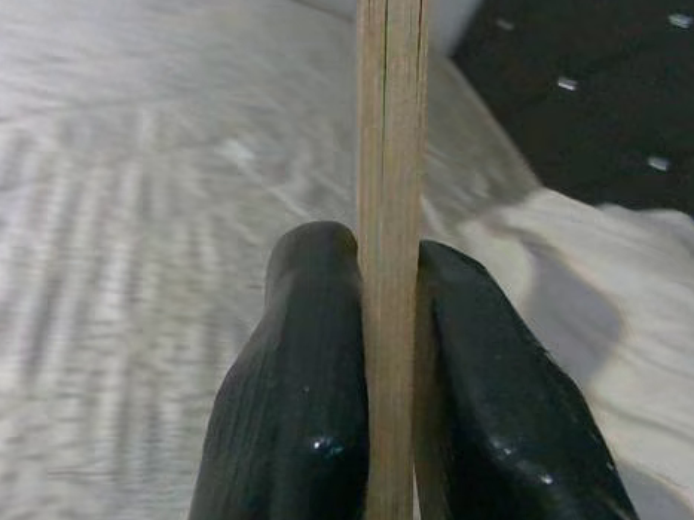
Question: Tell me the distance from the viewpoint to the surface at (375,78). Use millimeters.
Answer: approximately 78 millimeters

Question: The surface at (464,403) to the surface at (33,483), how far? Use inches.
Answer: approximately 16.0 inches

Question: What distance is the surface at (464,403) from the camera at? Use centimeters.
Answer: approximately 6.4 centimeters

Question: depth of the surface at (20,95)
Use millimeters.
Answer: approximately 652 millimeters

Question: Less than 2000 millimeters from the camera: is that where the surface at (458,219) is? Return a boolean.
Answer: true

